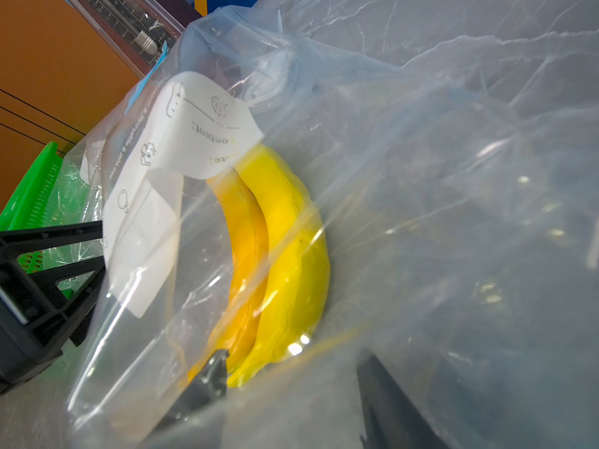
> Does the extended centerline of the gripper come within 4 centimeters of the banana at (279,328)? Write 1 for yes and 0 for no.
1
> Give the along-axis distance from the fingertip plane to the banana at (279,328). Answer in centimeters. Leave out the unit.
2.9
